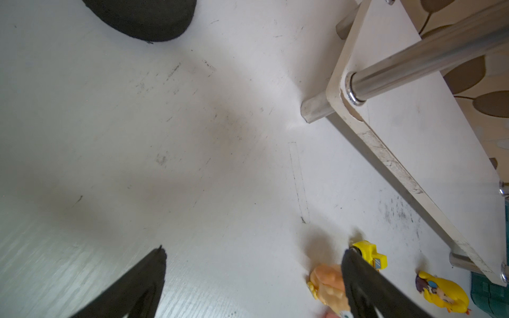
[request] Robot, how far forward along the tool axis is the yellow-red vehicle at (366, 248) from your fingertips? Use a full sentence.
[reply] Along where the gripper points, the separation between its tips and the yellow-red vehicle at (366, 248) is 9 centimetres.
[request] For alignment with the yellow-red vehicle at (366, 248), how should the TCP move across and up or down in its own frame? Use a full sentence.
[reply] The alignment correction needed for the yellow-red vehicle at (366, 248) in the gripper's frame is 14 centimetres to the right and 10 centimetres down.
